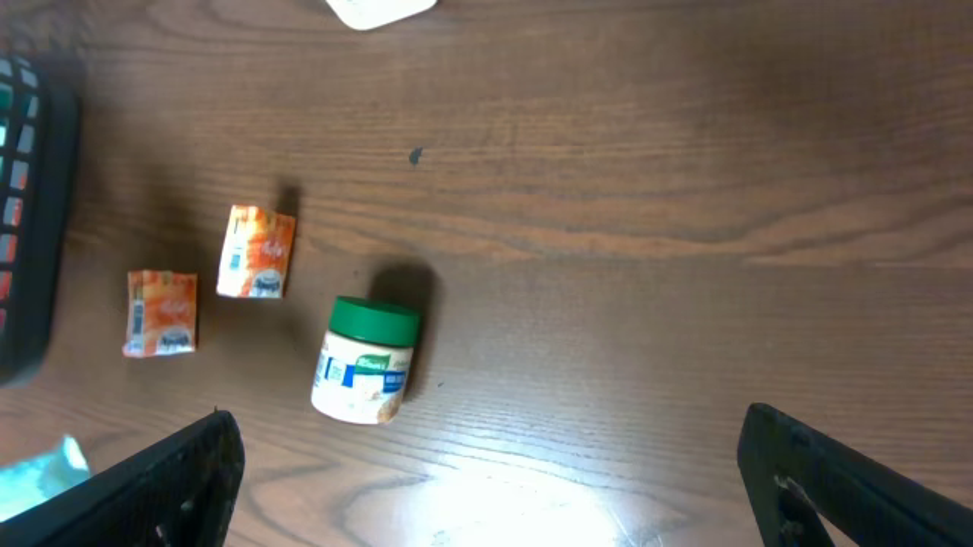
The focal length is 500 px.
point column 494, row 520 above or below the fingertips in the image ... below
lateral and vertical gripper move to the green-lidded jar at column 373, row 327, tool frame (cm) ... 7.8 to the left; 11.0 down
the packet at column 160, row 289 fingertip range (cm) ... 44.0
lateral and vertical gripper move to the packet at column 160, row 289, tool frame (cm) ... 28.6 to the left; 12.3 down
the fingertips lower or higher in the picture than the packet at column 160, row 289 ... lower
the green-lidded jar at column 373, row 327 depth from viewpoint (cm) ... 34.9
